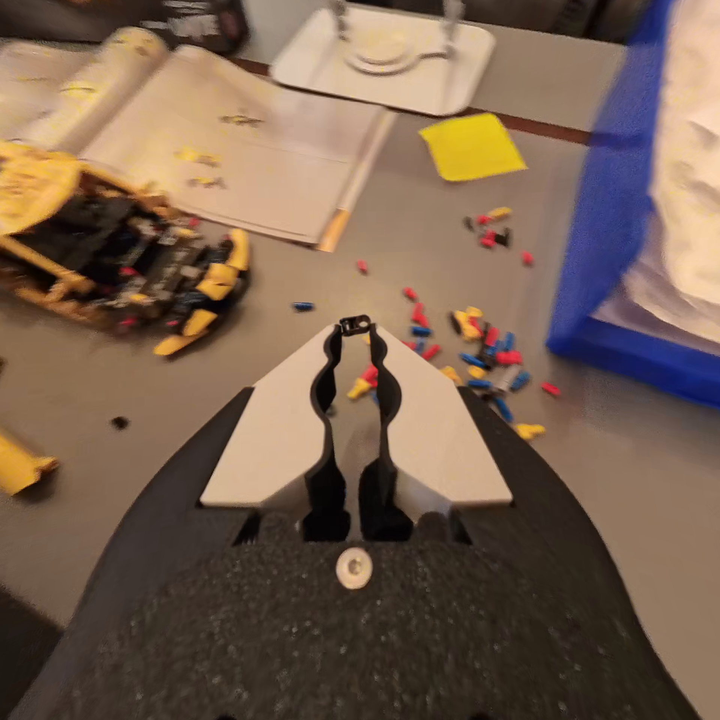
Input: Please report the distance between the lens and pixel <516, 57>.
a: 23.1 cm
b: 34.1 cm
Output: b
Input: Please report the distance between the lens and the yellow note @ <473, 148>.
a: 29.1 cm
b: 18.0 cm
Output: a
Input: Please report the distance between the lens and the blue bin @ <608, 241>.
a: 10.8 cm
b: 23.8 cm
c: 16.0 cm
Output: c
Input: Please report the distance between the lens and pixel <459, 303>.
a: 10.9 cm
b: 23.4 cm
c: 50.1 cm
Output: b
